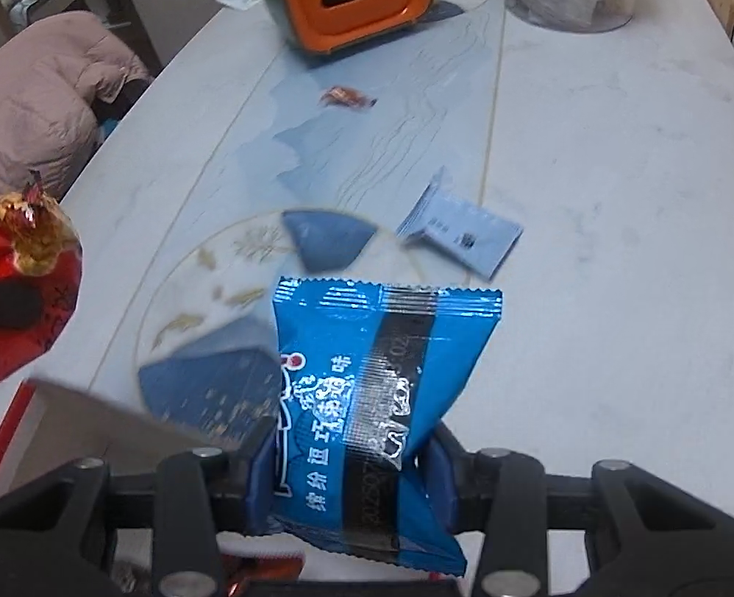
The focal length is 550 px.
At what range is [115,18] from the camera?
2.69 m

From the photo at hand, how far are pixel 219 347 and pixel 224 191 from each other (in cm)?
18.0

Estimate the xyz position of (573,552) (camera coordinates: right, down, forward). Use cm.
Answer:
(12.3, 14.9, 28.2)

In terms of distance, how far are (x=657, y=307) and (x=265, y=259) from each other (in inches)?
12.89

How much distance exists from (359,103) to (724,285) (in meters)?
0.41

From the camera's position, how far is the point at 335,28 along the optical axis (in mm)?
600

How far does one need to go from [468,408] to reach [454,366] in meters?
0.25

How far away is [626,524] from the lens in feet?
0.23

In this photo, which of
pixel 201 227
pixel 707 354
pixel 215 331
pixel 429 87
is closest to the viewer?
pixel 707 354

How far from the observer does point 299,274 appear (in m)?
0.45

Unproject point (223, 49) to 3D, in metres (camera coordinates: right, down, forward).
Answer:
(-0.206, -0.359, 0.712)

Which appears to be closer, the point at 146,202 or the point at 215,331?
the point at 215,331

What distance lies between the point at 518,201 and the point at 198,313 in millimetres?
292

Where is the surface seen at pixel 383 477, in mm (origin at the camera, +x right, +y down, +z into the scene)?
(4, 41, 120)

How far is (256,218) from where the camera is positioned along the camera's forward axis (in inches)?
19.67

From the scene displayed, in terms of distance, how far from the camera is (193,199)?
1.743 feet

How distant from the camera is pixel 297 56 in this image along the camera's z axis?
2.161ft

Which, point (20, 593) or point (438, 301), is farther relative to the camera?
point (438, 301)

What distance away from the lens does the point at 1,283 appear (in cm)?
18.5

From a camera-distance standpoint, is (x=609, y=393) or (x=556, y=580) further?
(x=609, y=393)

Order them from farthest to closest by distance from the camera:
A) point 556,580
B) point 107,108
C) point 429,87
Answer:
point 107,108
point 429,87
point 556,580

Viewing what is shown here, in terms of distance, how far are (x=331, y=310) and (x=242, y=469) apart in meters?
0.05

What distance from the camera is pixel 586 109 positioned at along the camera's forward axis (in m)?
0.51
